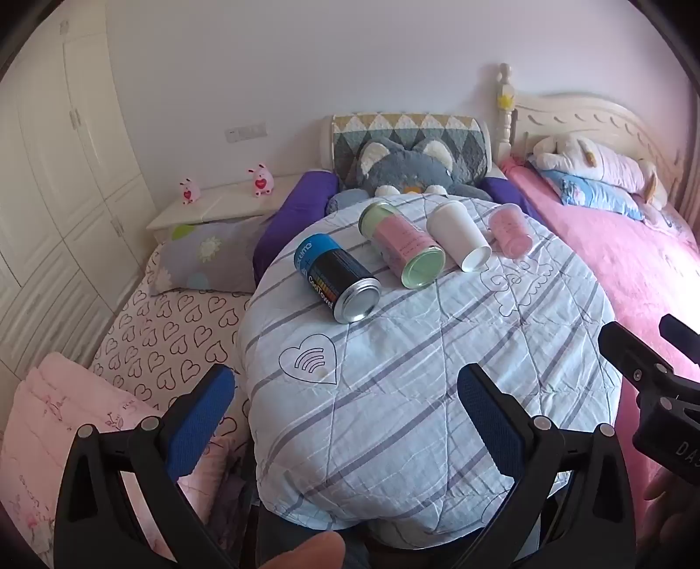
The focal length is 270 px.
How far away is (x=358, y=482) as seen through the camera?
0.623 ft

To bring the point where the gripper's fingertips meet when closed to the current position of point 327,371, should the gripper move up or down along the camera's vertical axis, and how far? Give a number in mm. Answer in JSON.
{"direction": "down", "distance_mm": 51}

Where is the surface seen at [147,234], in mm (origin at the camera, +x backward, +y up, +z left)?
(-1544, 385, 1420)

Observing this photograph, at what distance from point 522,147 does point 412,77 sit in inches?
24.48

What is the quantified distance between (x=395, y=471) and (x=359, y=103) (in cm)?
131.8

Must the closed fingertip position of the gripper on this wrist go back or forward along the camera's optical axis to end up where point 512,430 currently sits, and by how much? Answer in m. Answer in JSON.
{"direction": "back", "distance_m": 0.068}

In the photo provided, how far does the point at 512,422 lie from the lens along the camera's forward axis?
0.213 ft

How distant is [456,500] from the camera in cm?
16.0

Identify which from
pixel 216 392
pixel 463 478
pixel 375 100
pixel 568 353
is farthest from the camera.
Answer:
pixel 375 100

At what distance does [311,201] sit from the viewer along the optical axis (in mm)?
885

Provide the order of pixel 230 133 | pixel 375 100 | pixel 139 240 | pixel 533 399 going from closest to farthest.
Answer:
1. pixel 533 399
2. pixel 375 100
3. pixel 230 133
4. pixel 139 240

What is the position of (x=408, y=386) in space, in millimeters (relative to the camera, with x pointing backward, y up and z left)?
(-247, -96, -63)

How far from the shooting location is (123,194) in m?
1.269

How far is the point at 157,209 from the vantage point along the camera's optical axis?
159.5 cm

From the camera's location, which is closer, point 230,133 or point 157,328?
point 157,328

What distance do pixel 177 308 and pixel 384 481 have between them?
109.0 cm

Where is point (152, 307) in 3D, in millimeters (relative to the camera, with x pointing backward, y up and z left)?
(-1010, -87, 883)

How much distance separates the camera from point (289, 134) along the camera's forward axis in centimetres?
118.5

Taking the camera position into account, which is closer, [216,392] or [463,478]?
[216,392]

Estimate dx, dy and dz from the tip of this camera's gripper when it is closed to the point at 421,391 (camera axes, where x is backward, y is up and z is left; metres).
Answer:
(-0.110, -0.065, -0.075)

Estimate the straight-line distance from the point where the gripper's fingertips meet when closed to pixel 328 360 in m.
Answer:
0.154

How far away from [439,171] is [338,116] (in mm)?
523

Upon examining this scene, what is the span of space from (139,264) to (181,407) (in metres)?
1.991

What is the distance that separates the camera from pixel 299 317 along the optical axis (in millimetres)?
325

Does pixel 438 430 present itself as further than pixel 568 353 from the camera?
No

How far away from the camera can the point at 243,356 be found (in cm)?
30.7

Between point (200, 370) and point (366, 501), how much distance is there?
0.768 m
